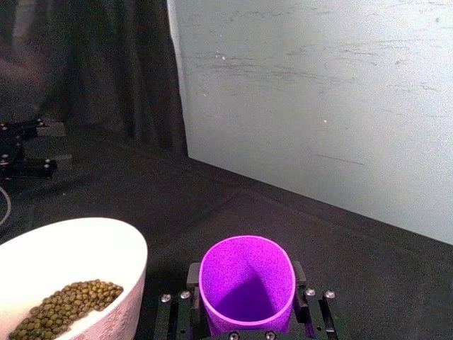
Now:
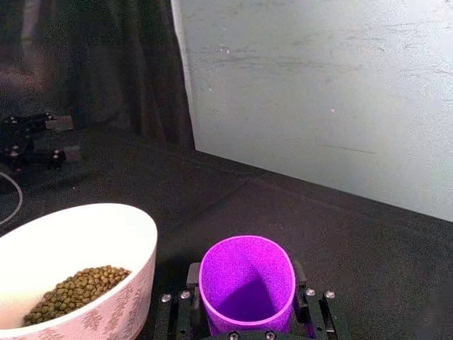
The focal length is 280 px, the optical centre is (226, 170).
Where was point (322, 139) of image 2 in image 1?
[314, 148]
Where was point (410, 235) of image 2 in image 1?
[396, 253]
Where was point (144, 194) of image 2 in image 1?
[135, 203]
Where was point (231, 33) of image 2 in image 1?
[227, 40]
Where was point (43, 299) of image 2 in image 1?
[29, 315]
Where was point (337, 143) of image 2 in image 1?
[328, 153]
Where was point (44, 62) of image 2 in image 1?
[37, 63]
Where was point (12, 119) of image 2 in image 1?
[2, 125]
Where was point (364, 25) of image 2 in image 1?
[357, 39]
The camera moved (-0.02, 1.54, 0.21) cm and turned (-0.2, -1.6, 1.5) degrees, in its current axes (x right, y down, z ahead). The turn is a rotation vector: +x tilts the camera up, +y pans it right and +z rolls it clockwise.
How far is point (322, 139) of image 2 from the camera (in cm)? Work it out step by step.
Match in image 1: (314, 148)
Lens distortion: small
Corrected for the turn = (314, 148) rotated by (0.2, 1.6, -1.5) degrees = (322, 144)
Parallax in y = 144 − 139 = 5 px, too small to triangulate
Estimated depth ≈ 70.9 cm
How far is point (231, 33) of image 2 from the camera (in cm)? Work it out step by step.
Match in image 1: (227, 40)
Lens distortion: small
Corrected for the turn = (227, 40) rotated by (0.2, 1.6, -1.5) degrees = (231, 39)
Parallax in y = 39 − 33 = 6 px, too small to triangulate
Estimated depth ≈ 77.1 cm
